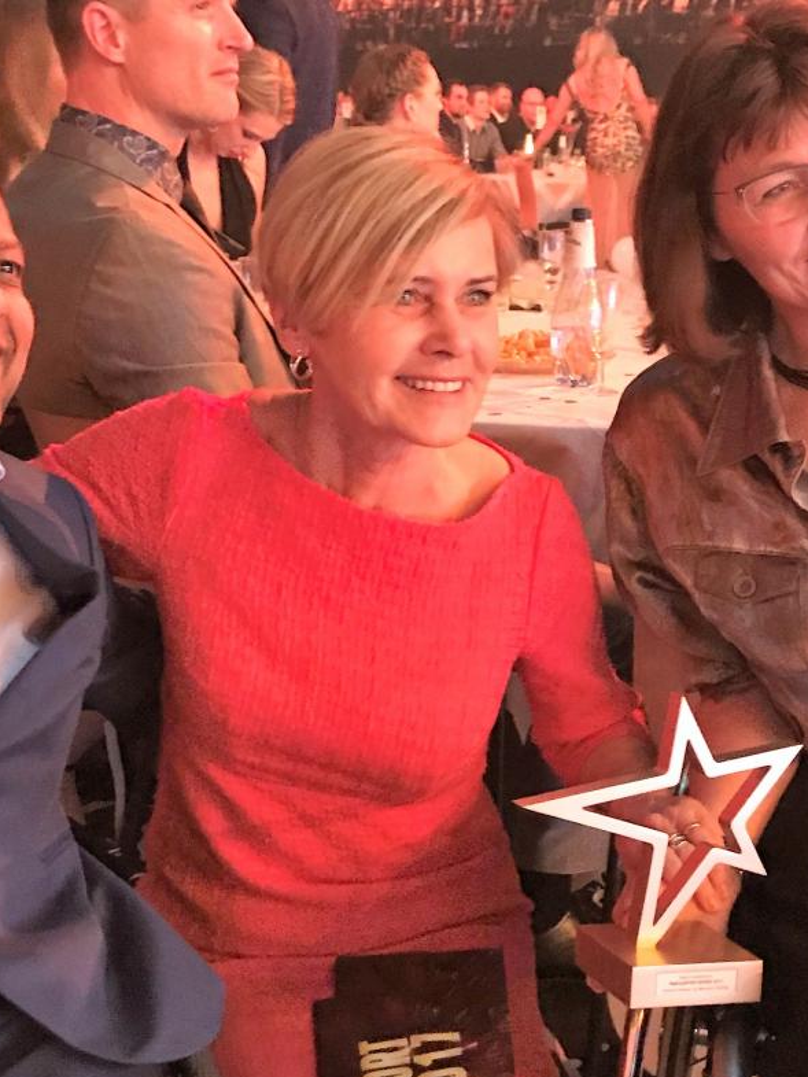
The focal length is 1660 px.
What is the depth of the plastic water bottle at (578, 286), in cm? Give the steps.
Edges: (576, 207), (575, 387)
Physical span ≈ 36.1 cm
Apparent span = √((576 − 575)² + (387 − 207)²) = 180 px
Depth = focal length × physical span ÷ apparent span = 1660 × 36.1 ÷ 180 = 332.9 cm
